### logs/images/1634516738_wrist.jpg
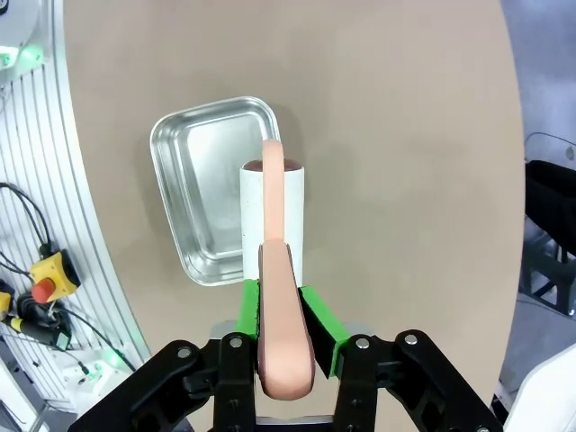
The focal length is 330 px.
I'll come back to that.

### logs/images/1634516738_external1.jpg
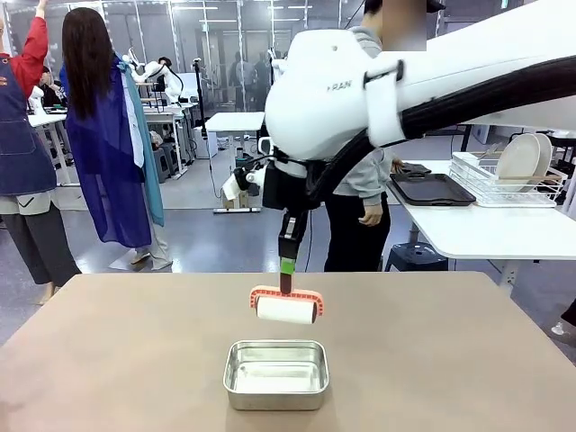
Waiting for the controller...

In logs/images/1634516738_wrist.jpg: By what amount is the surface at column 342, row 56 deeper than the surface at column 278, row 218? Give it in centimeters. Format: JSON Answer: {"value_cm": 16.7}
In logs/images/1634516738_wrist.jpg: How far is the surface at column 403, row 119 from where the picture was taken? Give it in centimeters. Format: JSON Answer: {"value_cm": 36.5}
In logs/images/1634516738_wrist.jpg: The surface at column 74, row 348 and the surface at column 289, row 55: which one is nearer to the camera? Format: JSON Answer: {"value": "surface at column 289, row 55"}
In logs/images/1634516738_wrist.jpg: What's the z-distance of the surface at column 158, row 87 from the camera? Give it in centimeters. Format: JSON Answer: {"value_cm": 33.5}
